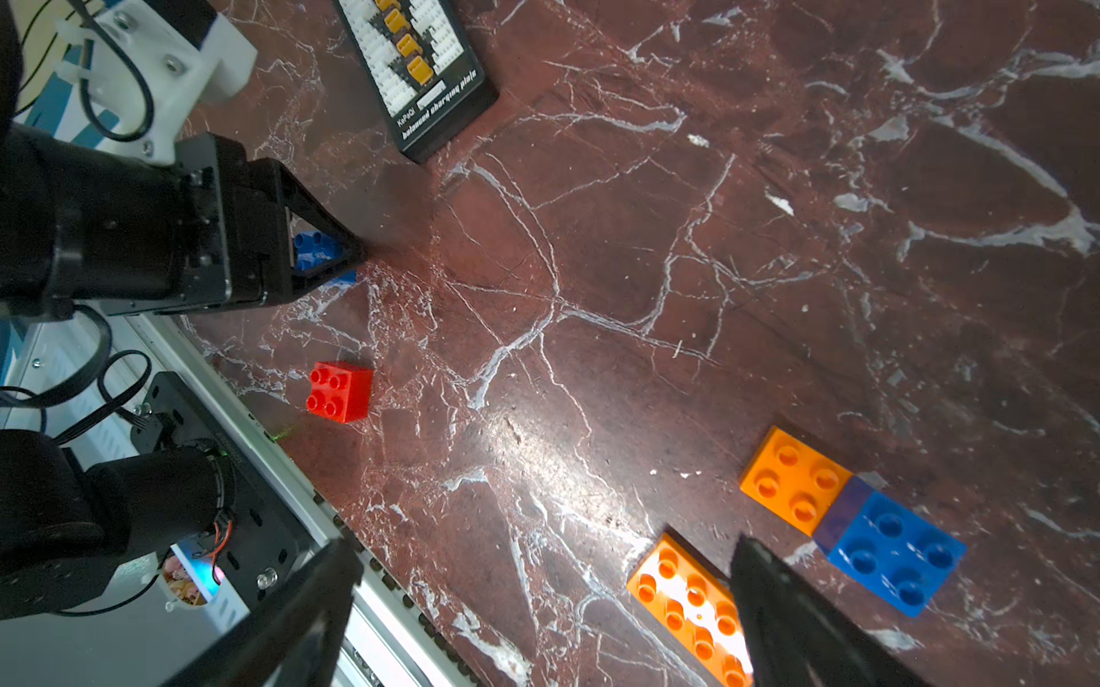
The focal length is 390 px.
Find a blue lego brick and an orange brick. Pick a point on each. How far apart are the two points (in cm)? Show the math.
Blue lego brick: pixel (895, 552), depth ≈ 14.3 cm
Orange brick: pixel (792, 478), depth ≈ 17.1 cm
Gap across the image ≈ 2.6 cm
Depth gap = 17.1 - 14.3 = 2.8 cm
Straight-line distance = √(gap across the image² + depth gap²) = √(2.6² + 2.8²) = 3.8 cm
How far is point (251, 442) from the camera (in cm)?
29.4
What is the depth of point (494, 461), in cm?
23.0
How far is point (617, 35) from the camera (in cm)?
21.0
